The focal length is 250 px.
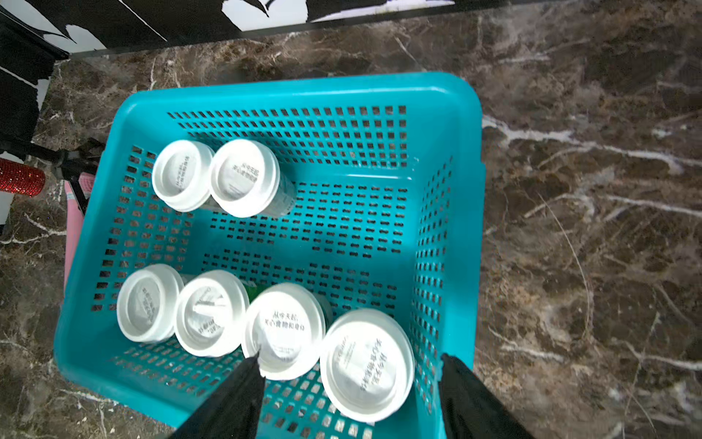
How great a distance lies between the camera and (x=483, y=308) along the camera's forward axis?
237 mm

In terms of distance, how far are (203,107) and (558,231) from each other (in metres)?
0.358

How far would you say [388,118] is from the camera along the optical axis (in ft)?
0.681

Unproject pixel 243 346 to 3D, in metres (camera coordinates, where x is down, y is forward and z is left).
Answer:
(0.093, 0.203, 0.086)

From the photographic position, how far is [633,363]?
20.4 cm

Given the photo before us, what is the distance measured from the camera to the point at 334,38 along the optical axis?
0.336 meters

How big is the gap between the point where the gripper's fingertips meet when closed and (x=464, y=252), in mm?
99

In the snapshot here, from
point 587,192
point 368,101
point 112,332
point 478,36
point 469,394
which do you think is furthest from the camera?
point 478,36

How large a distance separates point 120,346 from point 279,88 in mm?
284

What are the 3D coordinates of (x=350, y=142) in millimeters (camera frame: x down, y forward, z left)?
(-76, 244, -3)

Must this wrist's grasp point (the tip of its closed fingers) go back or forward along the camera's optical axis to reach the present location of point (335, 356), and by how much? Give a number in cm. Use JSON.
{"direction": "forward", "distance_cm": 9.3}

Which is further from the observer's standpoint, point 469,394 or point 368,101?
point 368,101

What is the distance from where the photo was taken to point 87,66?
1.558 feet

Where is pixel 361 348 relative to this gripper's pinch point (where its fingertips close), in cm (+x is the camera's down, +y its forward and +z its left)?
(3.6, 9.0, -1.0)

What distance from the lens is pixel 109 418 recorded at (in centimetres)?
33.0

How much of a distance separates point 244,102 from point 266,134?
0.128ft

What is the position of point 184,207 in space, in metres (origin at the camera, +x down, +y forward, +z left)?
(-0.017, 0.254, 0.168)

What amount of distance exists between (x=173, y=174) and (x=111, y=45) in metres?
0.441

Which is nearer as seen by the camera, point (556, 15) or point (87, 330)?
point (87, 330)

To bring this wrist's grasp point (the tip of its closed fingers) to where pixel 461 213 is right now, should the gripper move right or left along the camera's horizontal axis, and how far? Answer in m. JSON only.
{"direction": "right", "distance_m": 0.072}

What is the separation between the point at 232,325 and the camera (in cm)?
21.4

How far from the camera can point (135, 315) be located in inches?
9.67

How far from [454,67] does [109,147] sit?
38.3 centimetres

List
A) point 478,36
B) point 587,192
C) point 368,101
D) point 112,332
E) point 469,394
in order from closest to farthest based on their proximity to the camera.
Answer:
point 469,394 < point 368,101 < point 587,192 < point 112,332 < point 478,36

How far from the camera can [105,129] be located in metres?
0.432

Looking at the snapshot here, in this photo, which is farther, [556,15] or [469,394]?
[556,15]
